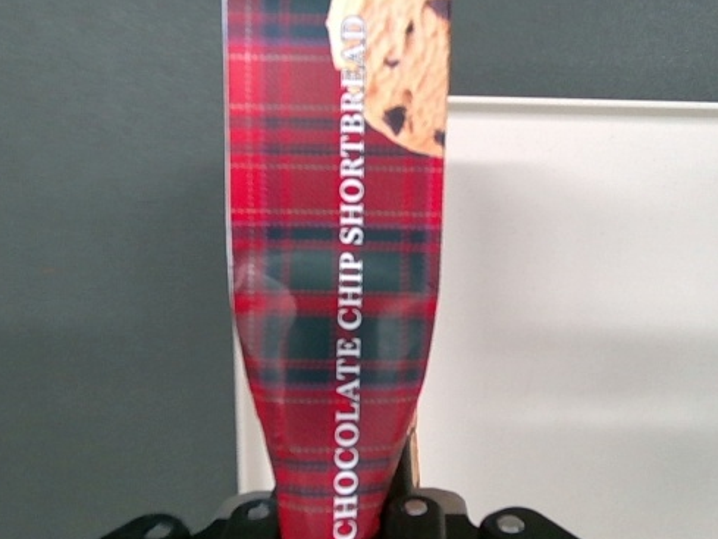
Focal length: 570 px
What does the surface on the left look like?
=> It is a plain, dark grey surface.
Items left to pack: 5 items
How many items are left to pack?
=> There are 5 items left to pack.
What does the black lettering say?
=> The lettering is white, not black, and it says "CHOCOLATE CHIP SHORTBREAD".
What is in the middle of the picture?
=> A red tartan shortbread package
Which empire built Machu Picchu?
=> The Inca Empire
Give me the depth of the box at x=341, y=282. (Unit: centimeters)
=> Approximately 9.9 cm.
